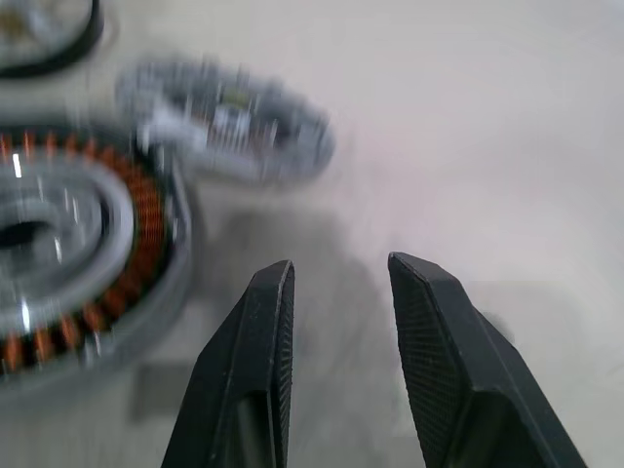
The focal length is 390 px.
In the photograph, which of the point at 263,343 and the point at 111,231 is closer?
the point at 263,343

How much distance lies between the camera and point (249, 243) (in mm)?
143

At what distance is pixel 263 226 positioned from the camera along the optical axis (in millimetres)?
149

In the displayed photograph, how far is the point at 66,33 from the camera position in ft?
0.61

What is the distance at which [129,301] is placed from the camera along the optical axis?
4.58 inches

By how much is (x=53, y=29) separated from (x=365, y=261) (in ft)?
0.62

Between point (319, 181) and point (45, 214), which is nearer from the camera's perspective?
point (45, 214)

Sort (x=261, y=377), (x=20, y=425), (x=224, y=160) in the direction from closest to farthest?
1. (x=261, y=377)
2. (x=20, y=425)
3. (x=224, y=160)

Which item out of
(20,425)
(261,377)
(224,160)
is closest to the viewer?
(261,377)

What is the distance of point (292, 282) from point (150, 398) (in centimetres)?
5.8

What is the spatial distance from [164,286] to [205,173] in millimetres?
52

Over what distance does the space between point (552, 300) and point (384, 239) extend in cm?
6.9

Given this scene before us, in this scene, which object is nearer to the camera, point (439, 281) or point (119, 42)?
point (439, 281)

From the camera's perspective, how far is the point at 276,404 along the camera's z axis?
6.2 centimetres

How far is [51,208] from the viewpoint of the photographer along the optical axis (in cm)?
12.4

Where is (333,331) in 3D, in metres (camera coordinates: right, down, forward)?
(0.009, 0.032, 0.129)

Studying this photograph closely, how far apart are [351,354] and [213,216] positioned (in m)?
0.07

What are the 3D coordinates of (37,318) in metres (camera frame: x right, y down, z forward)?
(-0.076, 0.024, 0.107)

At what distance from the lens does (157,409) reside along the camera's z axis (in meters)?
0.11

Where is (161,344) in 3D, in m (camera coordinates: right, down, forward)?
(-0.045, 0.034, 0.118)

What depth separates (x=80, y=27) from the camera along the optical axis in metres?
0.19

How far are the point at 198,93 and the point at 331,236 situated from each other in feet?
0.28

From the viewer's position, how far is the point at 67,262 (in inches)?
4.49
